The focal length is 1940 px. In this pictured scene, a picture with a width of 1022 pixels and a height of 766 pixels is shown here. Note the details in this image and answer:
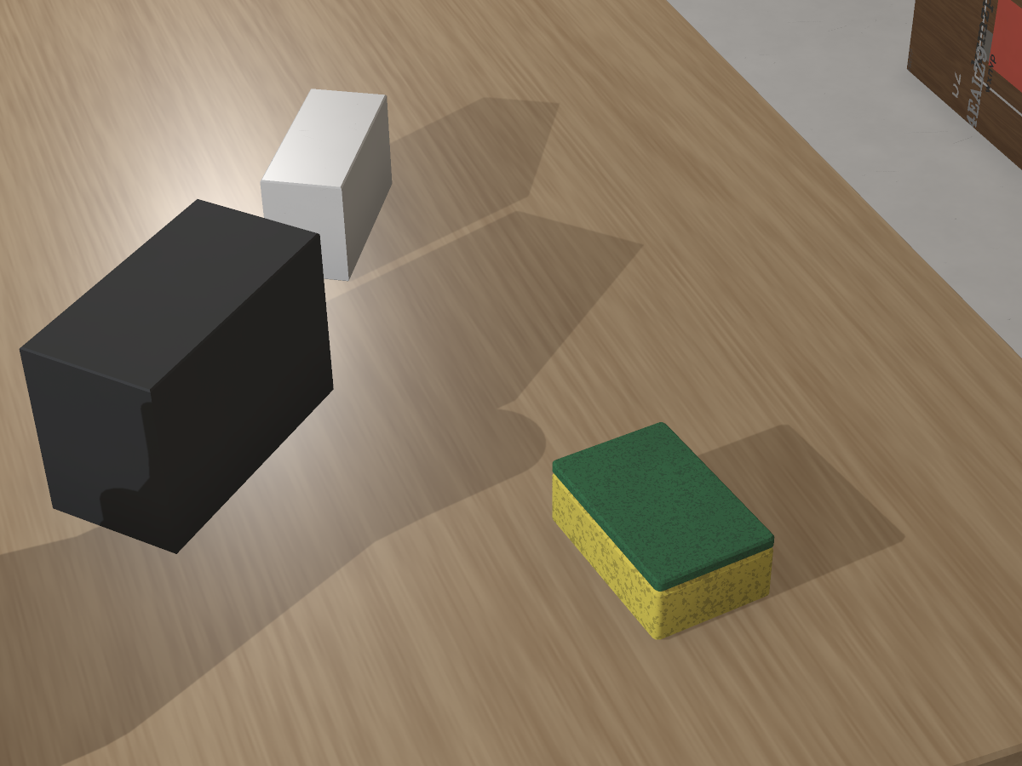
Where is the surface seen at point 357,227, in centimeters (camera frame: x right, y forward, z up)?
(-8.0, 100.9, 8.1)

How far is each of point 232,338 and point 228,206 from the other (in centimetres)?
24.5

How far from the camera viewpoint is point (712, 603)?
798 millimetres

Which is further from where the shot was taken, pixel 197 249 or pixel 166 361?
pixel 197 249

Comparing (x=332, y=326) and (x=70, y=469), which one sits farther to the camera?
(x=332, y=326)

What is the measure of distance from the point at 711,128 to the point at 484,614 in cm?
41.5

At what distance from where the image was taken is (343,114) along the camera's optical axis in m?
1.03

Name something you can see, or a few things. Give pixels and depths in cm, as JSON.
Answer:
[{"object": "sponge", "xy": [662, 529], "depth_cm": 79.9}]

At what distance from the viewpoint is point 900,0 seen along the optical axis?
9.198ft

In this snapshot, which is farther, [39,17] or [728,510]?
[39,17]

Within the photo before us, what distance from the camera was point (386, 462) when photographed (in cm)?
88.9

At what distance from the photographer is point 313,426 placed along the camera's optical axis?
910 millimetres

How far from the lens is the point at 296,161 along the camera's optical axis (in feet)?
3.25

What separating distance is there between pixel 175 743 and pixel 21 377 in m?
0.26

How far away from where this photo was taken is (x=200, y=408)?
82.5 centimetres

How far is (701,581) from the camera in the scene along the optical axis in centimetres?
78.6

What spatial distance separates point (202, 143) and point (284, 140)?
127mm

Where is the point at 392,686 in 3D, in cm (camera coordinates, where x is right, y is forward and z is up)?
(-4.8, 77.9, -12.2)
